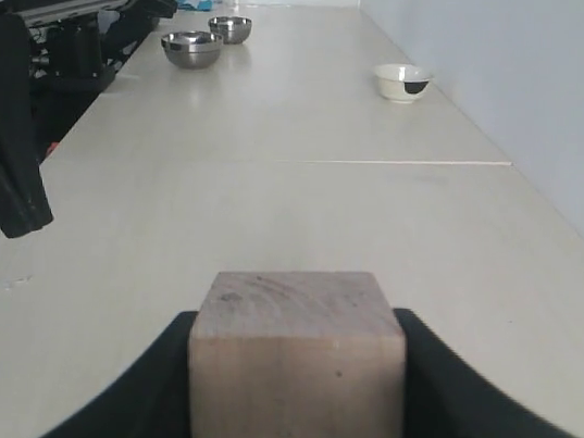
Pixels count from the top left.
Where along the depth axis is the white bowl at [401, 82], counting from the camera?
A: 104.5 cm B: 428.0 cm C: 211.5 cm D: 866.5 cm
A

ok so the spot at pixel [361, 137] and the spot at pixel [87, 85], which one is further away from the camera in this shot
A: the spot at pixel [361, 137] B: the spot at pixel [87, 85]
B

The spot at pixel [61, 97]: less than 50 cm from camera?
A: Yes B: No
B

Would you say the spot at pixel [394, 10] or the spot at pixel [455, 3] is farther from the camera?
A: the spot at pixel [394, 10] B: the spot at pixel [455, 3]
A

For my depth test, please say which of the spot at pixel [134, 265] and the spot at pixel [53, 160] is the farther object.
A: the spot at pixel [53, 160] B: the spot at pixel [134, 265]
A

How far would I have to move to get from the spot at pixel [361, 137] to the white bowl at [401, 82] in a straight line?
A: 41.9 cm B: 21.0 cm
B

how far is it the spot at pixel [134, 265] to the spot at pixel [61, 97]
A: 107.6 cm B: 163.3 cm C: 46.8 cm D: 71.0 cm
D

